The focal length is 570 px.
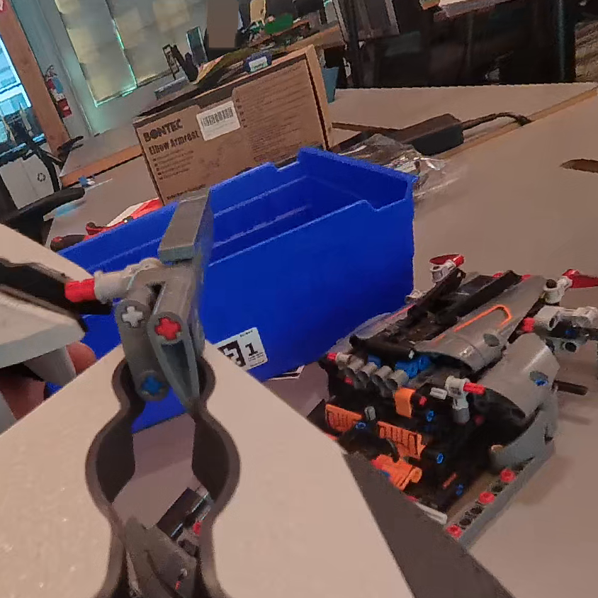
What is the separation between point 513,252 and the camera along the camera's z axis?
0.504 m

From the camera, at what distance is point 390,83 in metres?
2.895

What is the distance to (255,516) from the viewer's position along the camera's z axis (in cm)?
7.9

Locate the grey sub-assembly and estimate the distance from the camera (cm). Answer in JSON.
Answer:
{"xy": [164, 328], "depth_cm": 10.5}

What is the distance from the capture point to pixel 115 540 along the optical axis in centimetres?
7.0

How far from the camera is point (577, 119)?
754 mm

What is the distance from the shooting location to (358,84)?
6.242ft

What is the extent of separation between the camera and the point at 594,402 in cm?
32.7

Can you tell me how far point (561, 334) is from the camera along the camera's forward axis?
0.342 m
